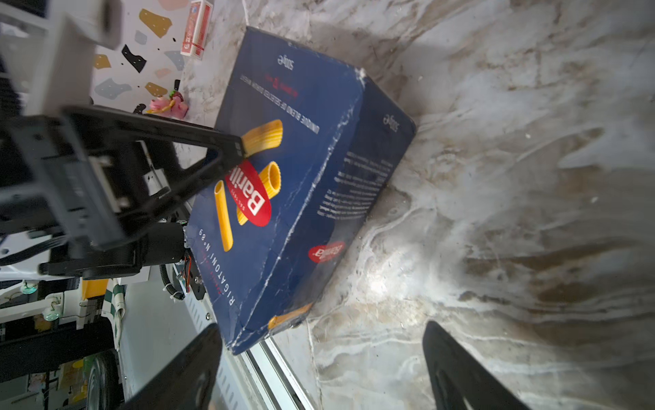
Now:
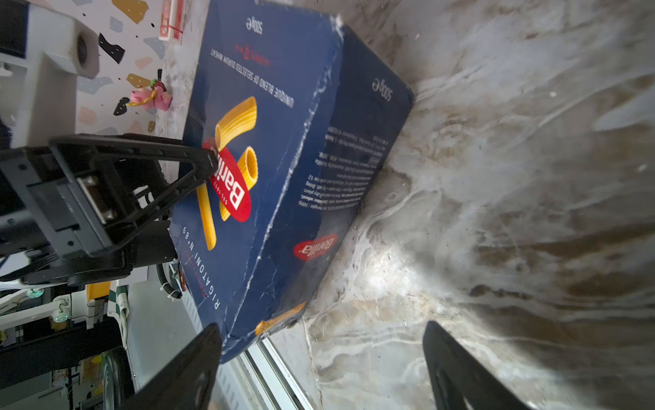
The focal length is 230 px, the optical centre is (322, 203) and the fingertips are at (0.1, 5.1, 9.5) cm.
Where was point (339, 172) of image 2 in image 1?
[352, 188]
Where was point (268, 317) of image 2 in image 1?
[280, 313]
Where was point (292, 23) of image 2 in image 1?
[321, 67]
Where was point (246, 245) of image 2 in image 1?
[264, 247]
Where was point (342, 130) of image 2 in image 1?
[357, 154]
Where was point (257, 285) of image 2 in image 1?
[274, 283]
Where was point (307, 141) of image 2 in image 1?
[330, 162]
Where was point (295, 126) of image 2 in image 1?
[319, 149]
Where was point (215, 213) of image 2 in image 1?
[232, 217]
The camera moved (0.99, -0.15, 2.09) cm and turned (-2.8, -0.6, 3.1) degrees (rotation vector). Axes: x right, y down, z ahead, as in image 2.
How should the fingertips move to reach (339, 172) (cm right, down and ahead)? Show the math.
Match in image 1: (352, 188)
Lens distortion: small
Without the rotation = (352, 188) rotated by (2.8, 0.6, -3.1) degrees = (353, 175)
Shift in x = 353 - 339 = 14 px
Pixels from centre = 353 - 322 = 31 px
Depth = (focal length * move right - pixels from centre * move ahead) / shift = (230 * 0.99 - 31 * 2.09) / 14 = (227.7 - 64.79) / 14 = 162.91 / 14 = 11.6 cm
Right of the camera = (x - centre x) * depth / focal length = (339 - 322) * 11.6 / 230 = 0.9 cm
Down from the camera = (y - centre y) * depth / focal length = (172 - 203) * 11.6 / 230 = -1.6 cm
Offset = (right, down, depth) - fingertips = (0.9, -1.6, 11.6) - (0.1, 5.1, 9.5) = (0.8, -6.7, 2.1) cm
Would the fingertips close on that exact spot? no
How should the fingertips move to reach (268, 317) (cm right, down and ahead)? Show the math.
Match in image 1: (280, 313)
Lens distortion: small
Without the rotation = (280, 313) rotated by (2.8, 0.6, -3.1) degrees = (289, 301)
Shift in x = 289 - 268 = 21 px
Pixels from centre = 289 - 322 = -33 px
Depth = (focal length * move right - pixels from centre * move ahead) / shift = (230 * 0.99 - (-33) * 2.09) / 21 = (227.7 - (-68.97)) / 21 = 296.67 / 21 = 14.1 cm
Right of the camera ~ -3.3 cm
Down from the camera ~ 6.5 cm
Offset = (right, down, depth) - fingertips = (-3.3, 6.5, 14.1) - (0.1, 5.1, 9.5) = (-3.4, 1.4, 4.6) cm
Would the fingertips close on that exact spot? no
